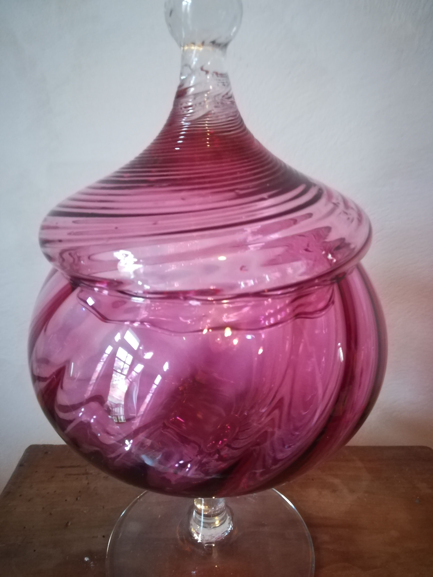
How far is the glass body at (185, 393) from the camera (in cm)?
23.8
